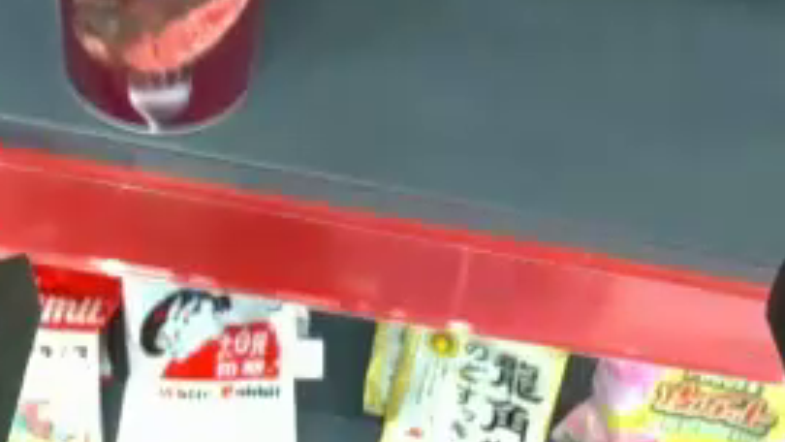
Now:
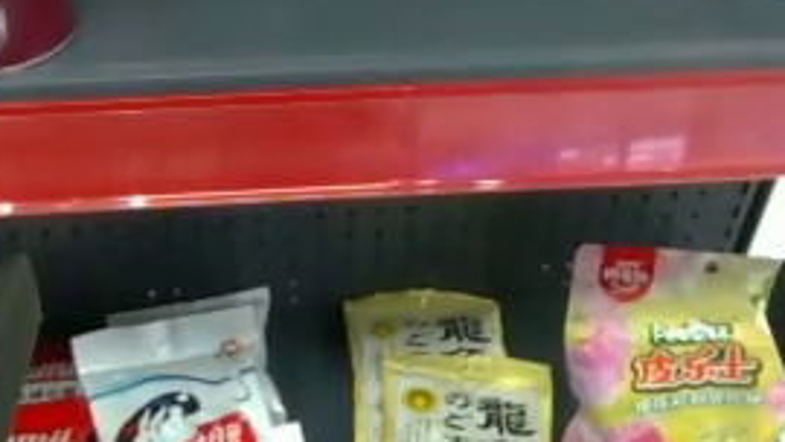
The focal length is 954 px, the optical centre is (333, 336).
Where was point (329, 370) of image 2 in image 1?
hidden
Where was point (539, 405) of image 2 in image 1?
[551, 372]
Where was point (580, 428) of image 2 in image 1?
[586, 416]
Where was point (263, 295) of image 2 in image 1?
hidden
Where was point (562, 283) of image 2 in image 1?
hidden
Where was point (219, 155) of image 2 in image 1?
[376, 275]
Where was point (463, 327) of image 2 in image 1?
hidden
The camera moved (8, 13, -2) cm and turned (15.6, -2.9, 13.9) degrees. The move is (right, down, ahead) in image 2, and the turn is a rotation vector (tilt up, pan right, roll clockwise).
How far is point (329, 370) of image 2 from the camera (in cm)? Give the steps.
In image 1: hidden, so can't triangulate
Depth by eye: about 79.5 cm
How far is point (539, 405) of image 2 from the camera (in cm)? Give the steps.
In image 1: (551, 372)
Lens distortion: small
With the camera's turn undone = (551, 372) rotated by (-15.6, 2.9, -13.9) degrees = (647, 577)
Shift in y = 577 - 405 = 172 px
Pixels from centre = 577 - 336 = 241 px
Depth = (focal length * move down - pixels from centre * move ahead) / shift = (954 * 13 - 241 * (-2)) / 172 = (12402 - (-482)) / 172 = 12884 / 172 = 74.9 cm
